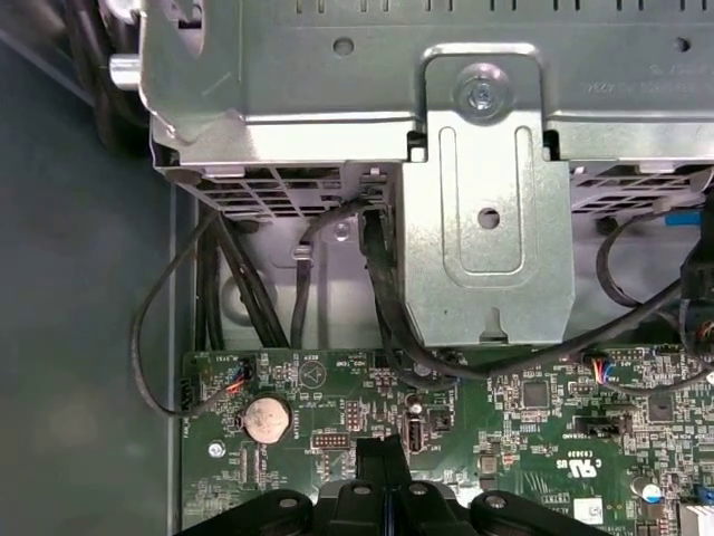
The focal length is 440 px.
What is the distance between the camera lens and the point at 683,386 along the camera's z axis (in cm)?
20.2

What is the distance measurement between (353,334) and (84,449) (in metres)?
0.120

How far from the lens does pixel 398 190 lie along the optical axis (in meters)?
0.133

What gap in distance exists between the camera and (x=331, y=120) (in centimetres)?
12.9

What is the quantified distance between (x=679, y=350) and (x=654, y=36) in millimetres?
145

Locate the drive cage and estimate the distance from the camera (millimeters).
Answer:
(485, 201), 126 millimeters

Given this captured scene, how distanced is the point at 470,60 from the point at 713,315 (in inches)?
6.81

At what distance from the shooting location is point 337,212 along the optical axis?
0.625ft

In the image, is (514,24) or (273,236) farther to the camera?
(273,236)

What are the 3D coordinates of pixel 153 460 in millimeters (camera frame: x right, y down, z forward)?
(-82, 77, 179)

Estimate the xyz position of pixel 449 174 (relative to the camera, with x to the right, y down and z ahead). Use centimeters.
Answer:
(2.7, -2.8, 12.7)

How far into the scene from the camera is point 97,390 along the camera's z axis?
142 mm

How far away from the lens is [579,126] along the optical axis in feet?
0.422

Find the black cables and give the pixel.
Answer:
(379,290)

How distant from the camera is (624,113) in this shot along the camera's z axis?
0.128m

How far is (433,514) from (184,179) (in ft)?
0.386

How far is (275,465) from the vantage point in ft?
0.658

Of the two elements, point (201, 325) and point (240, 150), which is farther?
point (201, 325)
